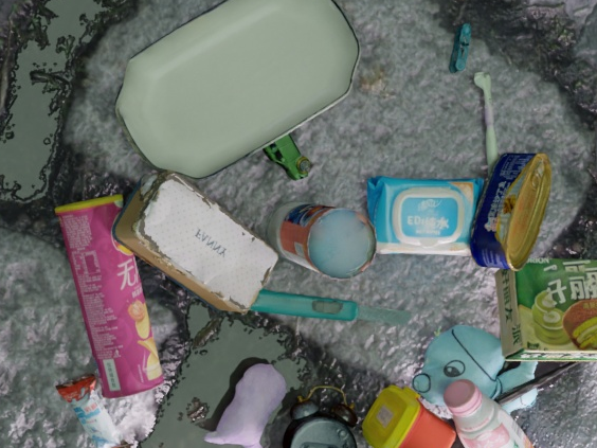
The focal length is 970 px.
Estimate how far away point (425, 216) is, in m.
1.081
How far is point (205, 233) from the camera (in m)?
1.002
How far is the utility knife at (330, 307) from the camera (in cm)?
112.6
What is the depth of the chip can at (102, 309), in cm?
104.1
